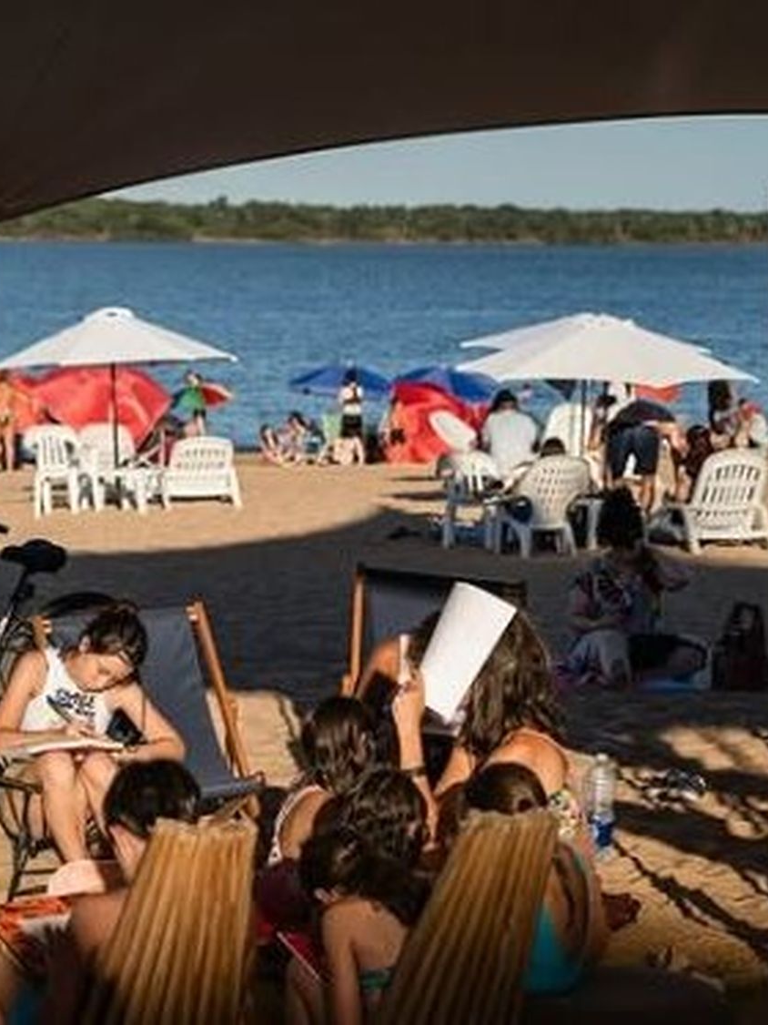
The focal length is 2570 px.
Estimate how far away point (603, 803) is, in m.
7.113
